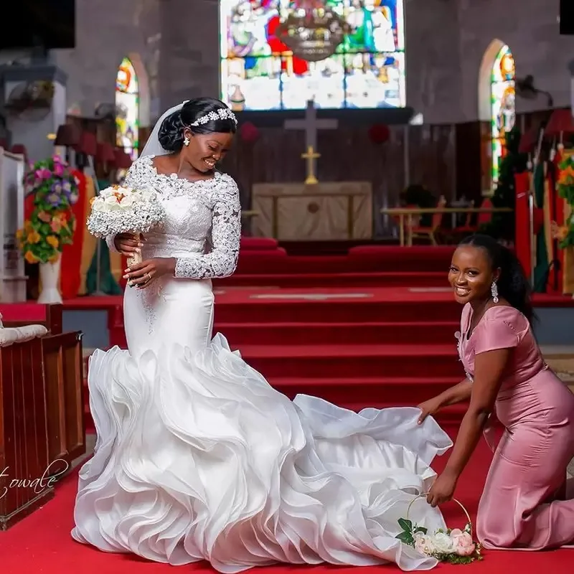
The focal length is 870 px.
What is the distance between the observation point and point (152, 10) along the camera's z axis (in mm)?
15742

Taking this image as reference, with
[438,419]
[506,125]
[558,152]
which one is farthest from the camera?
[506,125]

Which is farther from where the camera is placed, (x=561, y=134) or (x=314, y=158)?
(x=314, y=158)

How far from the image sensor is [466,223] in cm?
1458

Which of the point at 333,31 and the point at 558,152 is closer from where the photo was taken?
the point at 558,152

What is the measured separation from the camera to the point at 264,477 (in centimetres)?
294

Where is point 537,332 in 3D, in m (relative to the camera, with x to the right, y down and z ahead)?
(2.17, 0.39, 7.51)

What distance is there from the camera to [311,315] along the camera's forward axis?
7.07 meters

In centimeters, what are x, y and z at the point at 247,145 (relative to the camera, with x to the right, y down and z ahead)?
(-73, -261, 1599)

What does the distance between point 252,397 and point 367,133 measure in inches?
519

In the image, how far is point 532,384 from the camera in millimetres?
3182

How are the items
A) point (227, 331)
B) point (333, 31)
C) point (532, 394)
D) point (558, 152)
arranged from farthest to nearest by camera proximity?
point (333, 31) → point (558, 152) → point (227, 331) → point (532, 394)

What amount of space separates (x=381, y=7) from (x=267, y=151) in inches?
140

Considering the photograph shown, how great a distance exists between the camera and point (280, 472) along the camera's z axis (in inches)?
119

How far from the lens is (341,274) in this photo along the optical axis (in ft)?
31.0

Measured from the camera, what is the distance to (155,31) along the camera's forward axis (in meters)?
15.9

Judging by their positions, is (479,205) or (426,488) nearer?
(426,488)

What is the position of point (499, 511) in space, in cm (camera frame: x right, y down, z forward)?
(78, 82, 316)

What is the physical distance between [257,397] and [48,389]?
1482 mm

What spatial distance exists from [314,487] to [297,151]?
13359mm

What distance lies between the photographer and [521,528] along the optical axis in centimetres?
312

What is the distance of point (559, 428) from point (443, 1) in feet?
46.9

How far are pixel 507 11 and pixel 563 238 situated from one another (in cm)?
846
